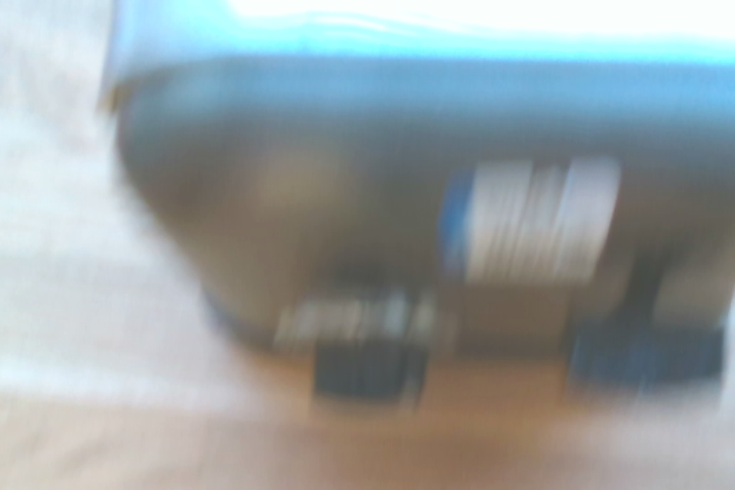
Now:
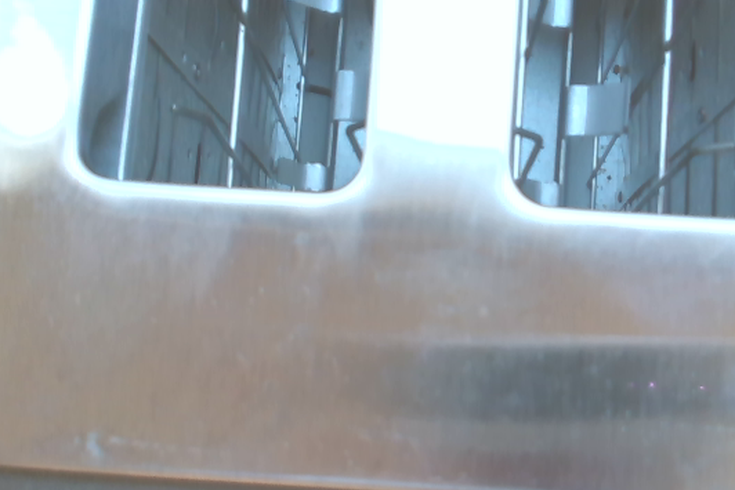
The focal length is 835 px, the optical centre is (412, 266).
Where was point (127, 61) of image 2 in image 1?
out of view
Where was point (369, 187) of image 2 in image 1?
out of view
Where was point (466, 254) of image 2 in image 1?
out of view
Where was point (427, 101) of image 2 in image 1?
out of view
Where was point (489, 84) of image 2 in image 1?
out of view
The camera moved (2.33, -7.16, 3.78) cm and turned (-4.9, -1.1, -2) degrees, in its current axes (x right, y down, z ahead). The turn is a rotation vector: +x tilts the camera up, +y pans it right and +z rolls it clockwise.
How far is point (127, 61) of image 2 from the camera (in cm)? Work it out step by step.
In image 1: out of view, so can't triangulate
Depth ≈ 12.1 cm
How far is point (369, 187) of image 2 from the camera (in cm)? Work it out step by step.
In image 1: out of view, so can't triangulate
Depth ≈ 10.5 cm
